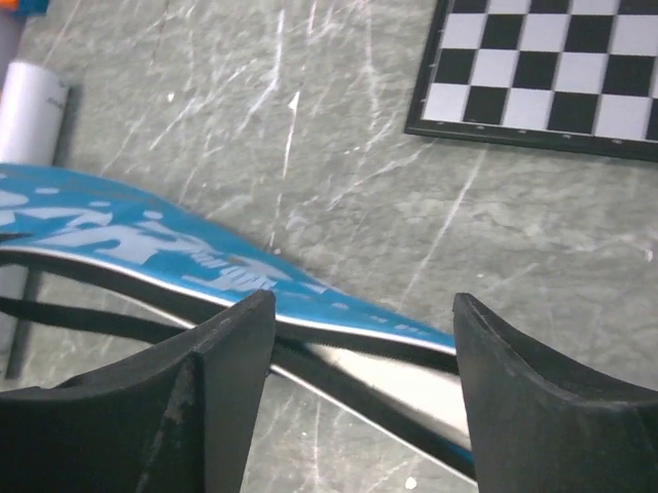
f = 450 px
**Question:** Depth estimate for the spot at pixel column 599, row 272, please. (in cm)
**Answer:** 33.0 cm

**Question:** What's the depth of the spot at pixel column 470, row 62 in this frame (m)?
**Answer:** 0.388 m

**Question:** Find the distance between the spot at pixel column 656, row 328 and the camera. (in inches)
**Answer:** 12.1 in

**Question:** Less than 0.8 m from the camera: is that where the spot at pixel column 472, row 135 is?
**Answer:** Yes

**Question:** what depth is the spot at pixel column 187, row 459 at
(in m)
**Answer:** 0.087 m

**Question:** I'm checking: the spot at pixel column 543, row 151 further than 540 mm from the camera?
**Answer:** No

